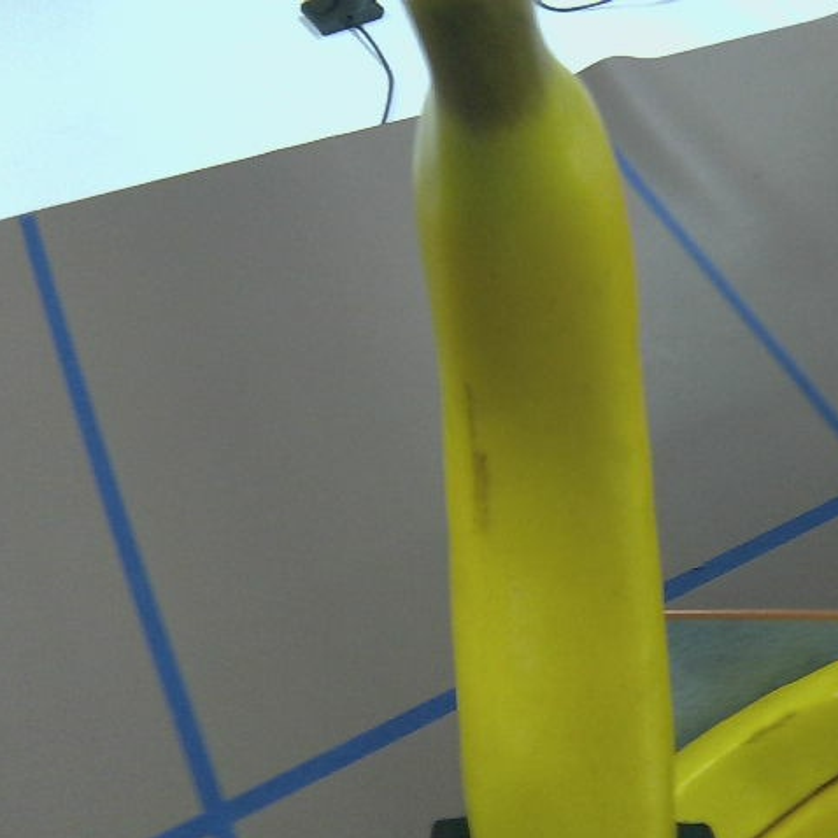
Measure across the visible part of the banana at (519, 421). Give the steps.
Physical size ≈ 3.1 cm
Edge pixels: (444, 428), (644, 412)
Size in pixels = sqrt((644 - 444)^2 + (428 - 412)^2) = 201 px
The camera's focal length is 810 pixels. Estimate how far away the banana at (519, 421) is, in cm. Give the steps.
Depth = focal length * physical size / size in pixels = 810 * 3.1 / 201 = 12.5 cm
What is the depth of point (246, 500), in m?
0.44
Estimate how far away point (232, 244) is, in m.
0.54
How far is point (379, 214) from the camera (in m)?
0.56
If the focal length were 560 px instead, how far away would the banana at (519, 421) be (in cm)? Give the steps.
Depth = focal length * physical size / size in pixels = 560 * 3.1 / 201 = 8.6 cm
